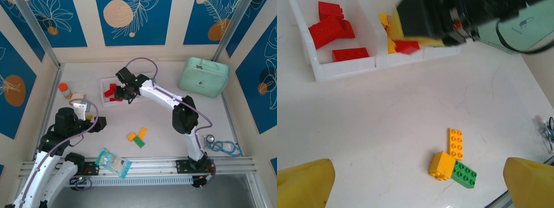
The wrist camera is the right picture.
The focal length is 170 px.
Q1. Could you tell me how far to the left or right the flat orange brick at pixel column 455, row 143 is from the fingers, in mm? Roughly is fine.
A1. Right: 83 mm.

Q2. How much further along its pointing direction must the tool tip go to reach the level of the green brick at pixel column 464, row 175, in mm? Roughly is fine.
A2. 169 mm.

Q3. What's the straight-line gap from fingertip to the orange-yellow block at pixel column 441, row 164, in mm? Roughly is fine.
A3. 228 mm.

Q4. How far from the camera would you say the containers at pixel column 349, row 68 is, in mm? Roughly is fine.
A4. 293 mm.

Q5. Does the end effector have to travel left to line up with the green brick at pixel column 464, row 175?
A5. No.

Q6. camera to the flat orange brick at pixel column 455, row 143 distance pls
Report lengths in mm. Roughly is fine.
A6. 363 mm.

Q7. Sideways move to line up with the containers at pixel column 349, row 68, please. Report lengths in mm. Roughly is fine.
A7. Left: 118 mm.

